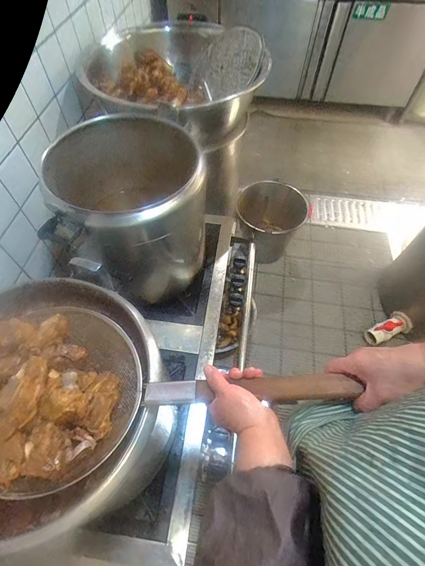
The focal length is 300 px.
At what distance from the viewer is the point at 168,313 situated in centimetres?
109.3

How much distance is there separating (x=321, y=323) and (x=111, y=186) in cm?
117.1

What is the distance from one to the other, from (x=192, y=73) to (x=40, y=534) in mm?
1745

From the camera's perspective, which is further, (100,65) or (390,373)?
(100,65)

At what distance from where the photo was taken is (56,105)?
1.20 meters

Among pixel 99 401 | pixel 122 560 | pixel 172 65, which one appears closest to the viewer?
pixel 99 401

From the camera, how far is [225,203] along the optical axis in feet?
5.61

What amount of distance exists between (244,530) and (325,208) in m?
1.98

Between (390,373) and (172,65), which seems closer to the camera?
(390,373)

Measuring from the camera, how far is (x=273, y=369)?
4.569 ft

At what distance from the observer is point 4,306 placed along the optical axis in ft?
2.07

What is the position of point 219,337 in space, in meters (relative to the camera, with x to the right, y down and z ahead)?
(0.032, 0.257, 1.422)

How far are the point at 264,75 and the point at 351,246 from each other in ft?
3.35

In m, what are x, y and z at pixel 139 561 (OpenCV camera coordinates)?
(-0.181, 0.689, 0.744)

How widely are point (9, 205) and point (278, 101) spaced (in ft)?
7.29

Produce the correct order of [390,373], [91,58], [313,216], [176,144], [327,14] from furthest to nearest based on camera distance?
[327,14] > [313,216] > [91,58] > [176,144] > [390,373]

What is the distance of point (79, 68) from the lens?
3.818 feet

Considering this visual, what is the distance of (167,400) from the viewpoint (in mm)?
480

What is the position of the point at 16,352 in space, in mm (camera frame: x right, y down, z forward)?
(-326, 116, 500)

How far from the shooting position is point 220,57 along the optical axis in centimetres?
143.3

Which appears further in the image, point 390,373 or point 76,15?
point 76,15

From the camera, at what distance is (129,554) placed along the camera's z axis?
2.442 feet

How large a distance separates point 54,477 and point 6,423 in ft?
0.33
